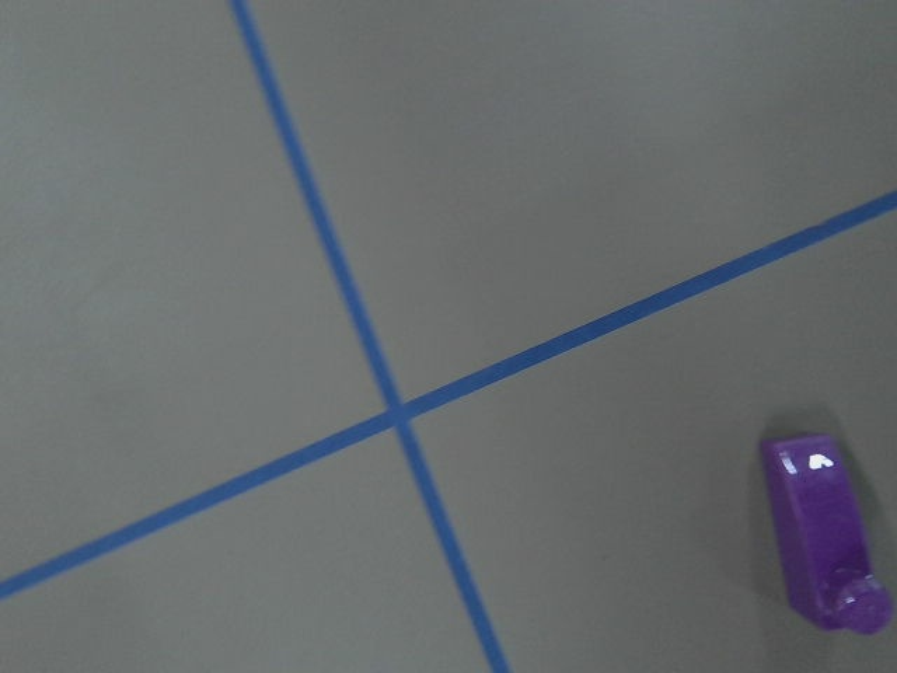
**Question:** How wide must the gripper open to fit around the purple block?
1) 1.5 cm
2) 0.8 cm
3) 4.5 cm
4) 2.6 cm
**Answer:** 3

